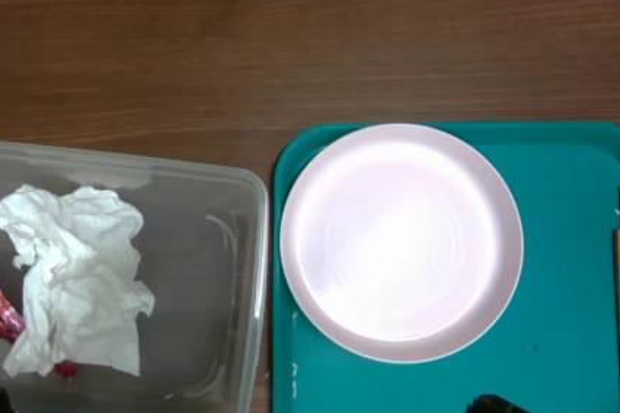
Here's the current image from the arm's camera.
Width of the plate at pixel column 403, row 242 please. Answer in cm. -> 18.8 cm
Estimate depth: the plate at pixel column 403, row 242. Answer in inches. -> 15.1 in
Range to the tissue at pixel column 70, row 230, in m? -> 0.349 m
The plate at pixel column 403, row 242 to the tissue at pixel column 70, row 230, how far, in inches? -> 10.3 in
